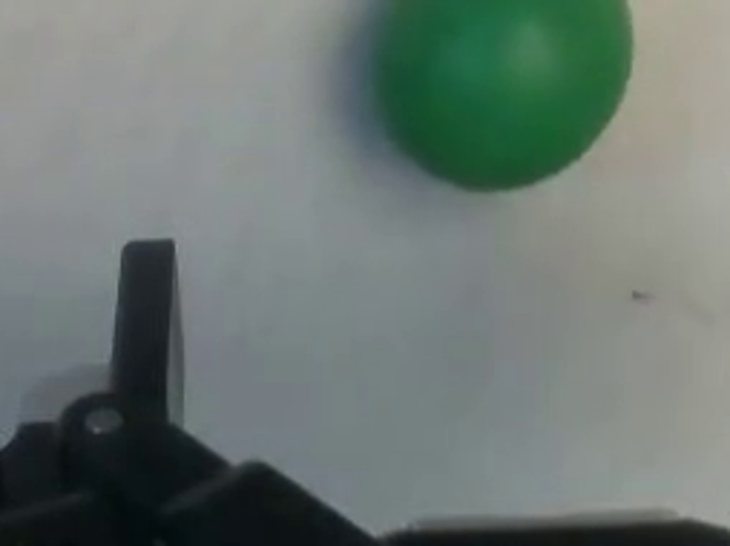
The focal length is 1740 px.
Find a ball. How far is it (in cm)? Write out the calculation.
Position in the image: (504, 50)
Endpoints: (375, 51), (630, 51)
Size in the image = 630 − 375 = 255 px
Actual size ≈ 4.1 cm
Depth = focal length × actual size ÷ size in the image = 1740 × 4.1 ÷ 255 = 28.0 cm
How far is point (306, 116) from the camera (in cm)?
31.8
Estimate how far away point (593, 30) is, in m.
0.274
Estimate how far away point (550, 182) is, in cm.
32.6
